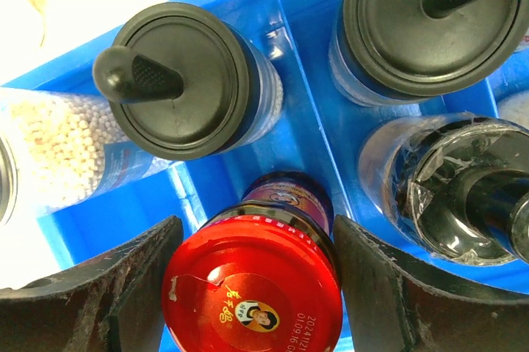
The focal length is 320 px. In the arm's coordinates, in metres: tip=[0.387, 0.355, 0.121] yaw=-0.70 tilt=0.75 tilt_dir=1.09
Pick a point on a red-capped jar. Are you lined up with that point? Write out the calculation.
Red-capped jar: at (252, 301)
Going straight down, the gripper lands at: (258, 221)
Gap right in the image: about 0.008 m
Gap up in the image: about -0.013 m
Image right, in the arm's axes = (cos(yaw), sin(yaw)) = (cos(-0.70), sin(-0.70)) = (0.765, -0.644)
Image up, in the arm's axes = (-sin(yaw), cos(yaw)) = (0.644, 0.765)
Move = gap right * image right + gap up * image up = 0.008 * (0.765, -0.644) + (-0.013) * (0.644, 0.765) = (-0.002, -0.015) m
Goal = tip + move = (0.387, 0.355) + (-0.002, -0.015) = (0.385, 0.340) m
Distance to move = sqrt((-0.002)^2 + (-0.015)^2) = 0.015 m
Lined up (within 0.02 m)? 0.015 < 0.02, so yes
